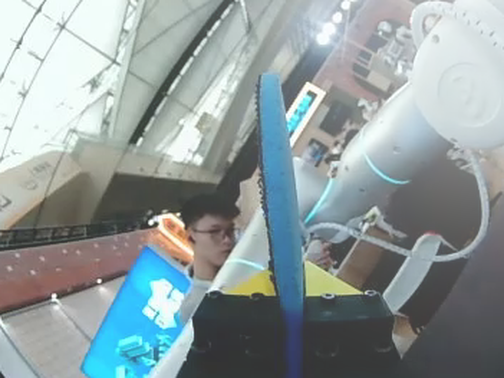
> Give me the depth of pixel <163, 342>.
The z-distance from the camera to pixel <163, 342> is 1.36 meters.
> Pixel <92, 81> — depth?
In camera coordinates, pixel <92, 81> has a depth of 4.30 meters.
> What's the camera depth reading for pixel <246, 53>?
The distance from the camera to pixel <246, 53> is 6.41 meters.
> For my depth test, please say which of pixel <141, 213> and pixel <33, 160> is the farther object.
Between pixel <141, 213> and pixel <33, 160>, the more distant from the lens is pixel <141, 213>.
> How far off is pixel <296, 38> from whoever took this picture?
Measured from the camera, pixel <296, 38> is 6.54 meters away.
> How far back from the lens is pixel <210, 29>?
Looking through the camera, pixel <210, 29> is about 5.65 meters away.
